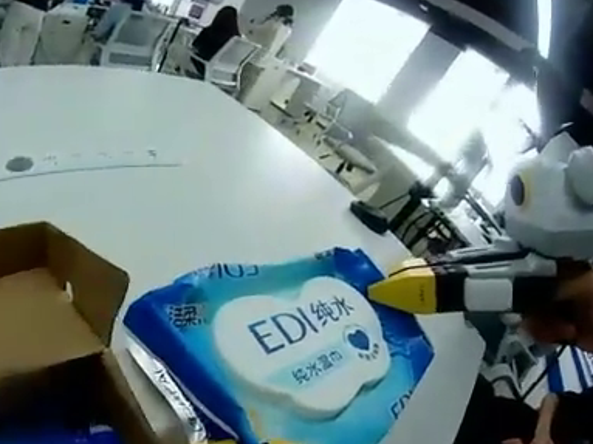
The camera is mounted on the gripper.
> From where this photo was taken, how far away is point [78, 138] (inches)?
16.5 inches.
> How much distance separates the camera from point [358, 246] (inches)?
It's about 23.5 inches away.
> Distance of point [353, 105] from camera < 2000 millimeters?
no
